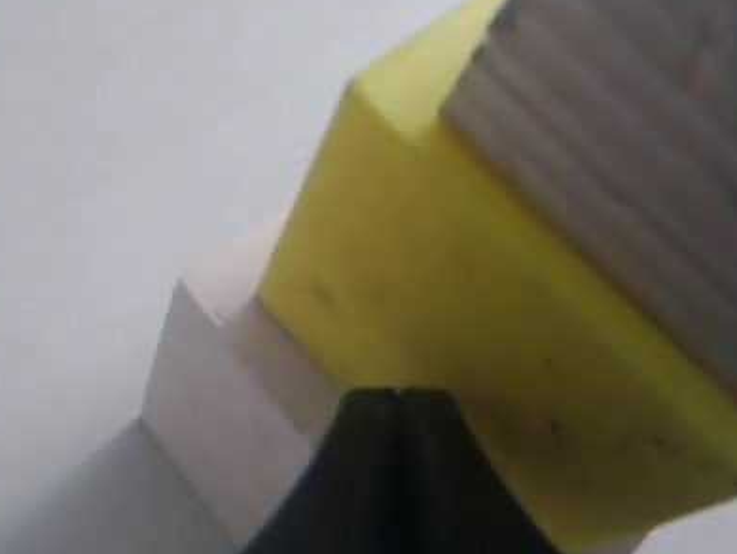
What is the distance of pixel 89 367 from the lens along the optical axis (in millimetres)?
222

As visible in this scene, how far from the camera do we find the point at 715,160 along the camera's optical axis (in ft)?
0.261

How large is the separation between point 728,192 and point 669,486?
38 millimetres

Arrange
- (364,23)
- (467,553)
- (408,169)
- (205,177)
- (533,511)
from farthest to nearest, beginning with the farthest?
(364,23)
(205,177)
(533,511)
(408,169)
(467,553)

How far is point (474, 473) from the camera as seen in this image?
95 mm

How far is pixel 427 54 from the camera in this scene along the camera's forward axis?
0.107 metres

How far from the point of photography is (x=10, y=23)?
10.01 inches

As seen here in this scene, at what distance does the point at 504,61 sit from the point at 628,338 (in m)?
0.032

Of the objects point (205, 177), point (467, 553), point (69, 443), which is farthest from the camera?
point (205, 177)

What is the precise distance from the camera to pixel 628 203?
0.089 meters

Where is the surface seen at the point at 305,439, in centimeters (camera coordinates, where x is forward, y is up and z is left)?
(14.6, -2.5, 1.0)

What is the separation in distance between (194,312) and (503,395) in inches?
2.32

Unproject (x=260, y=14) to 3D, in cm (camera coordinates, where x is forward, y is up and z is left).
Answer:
(27.9, 8.0, 3.3)

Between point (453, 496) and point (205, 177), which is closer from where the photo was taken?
point (453, 496)

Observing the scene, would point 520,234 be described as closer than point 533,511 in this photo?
Yes

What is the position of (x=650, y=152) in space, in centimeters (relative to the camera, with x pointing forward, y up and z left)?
(8.4, 1.1, -2.6)

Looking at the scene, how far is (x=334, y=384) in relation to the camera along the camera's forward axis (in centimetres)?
14.9

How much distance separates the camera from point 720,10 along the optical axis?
0.231ft

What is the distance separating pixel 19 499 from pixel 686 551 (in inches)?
6.43

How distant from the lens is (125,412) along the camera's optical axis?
8.67 inches

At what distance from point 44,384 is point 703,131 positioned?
0.580 ft

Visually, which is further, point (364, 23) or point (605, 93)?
point (364, 23)
